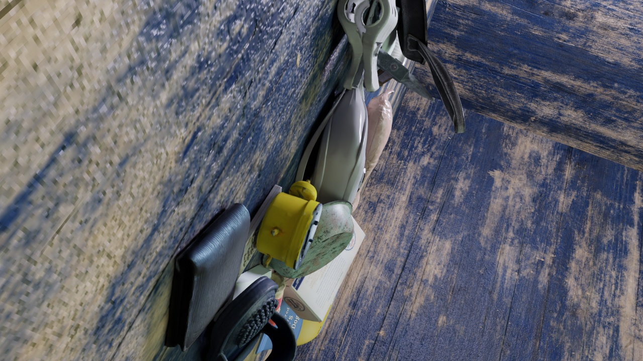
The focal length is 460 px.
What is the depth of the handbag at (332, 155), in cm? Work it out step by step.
Edges: (363, 89), (319, 200)
Actual size across the view ≈ 19.6 cm
Size in pixels = √((363 − 319)² + (200 − 89)²) = 119 px
Depth = focal length × actual size / size in pixels = 460 × 19.6 / 119 = 75.8 cm
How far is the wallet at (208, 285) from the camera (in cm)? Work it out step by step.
Edges: (230, 206), (184, 350)
Actual size across the view ≈ 13.3 cm
Size in pixels = √((230 − 184)² + (350 − 206)²) = 151 px
Depth = focal length × actual size / size in pixels = 460 × 13.3 / 151 = 40.5 cm
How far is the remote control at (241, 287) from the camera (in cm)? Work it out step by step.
Edges: (222, 308), (271, 274)
Actual size across the view ≈ 7.7 cm
Size in pixels = √((271 − 222)² + (308 − 274)²) = 60 px
Depth = focal length × actual size / size in pixels = 460 × 7.7 / 60 = 59.0 cm
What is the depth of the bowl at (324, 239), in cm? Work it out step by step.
Edges: (350, 204), (282, 276)
Actual size across the view ≈ 14.5 cm
Size in pixels = √((350 − 282)² + (276 − 204)²) = 99 px
Depth = focal length × actual size / size in pixels = 460 × 14.5 / 99 = 67.4 cm
